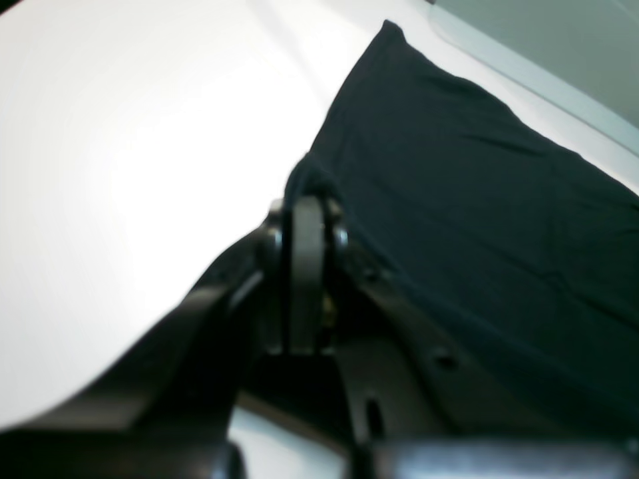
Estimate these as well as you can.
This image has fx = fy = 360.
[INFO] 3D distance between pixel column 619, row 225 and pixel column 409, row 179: 257 millimeters
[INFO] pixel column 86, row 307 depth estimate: 190 millimeters
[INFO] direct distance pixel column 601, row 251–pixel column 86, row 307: 446 millimeters
